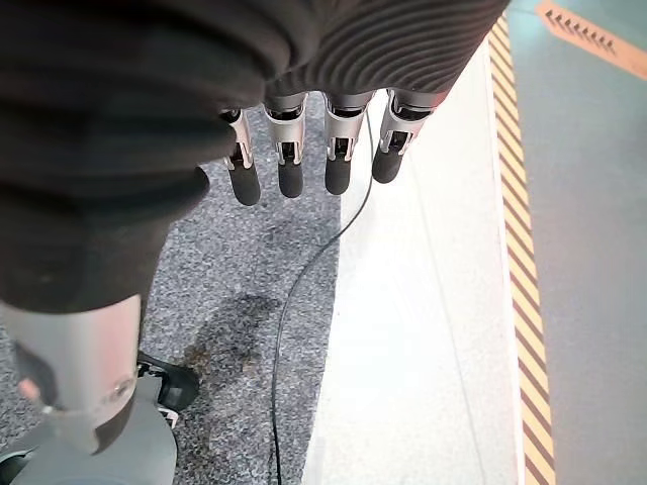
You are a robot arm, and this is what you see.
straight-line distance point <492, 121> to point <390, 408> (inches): 31
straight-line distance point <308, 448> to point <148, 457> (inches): 14
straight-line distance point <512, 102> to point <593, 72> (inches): 17
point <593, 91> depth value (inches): 40
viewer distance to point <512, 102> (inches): 36
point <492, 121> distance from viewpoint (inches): 34
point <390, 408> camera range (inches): 23
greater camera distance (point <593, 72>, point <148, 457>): point <593, 72>
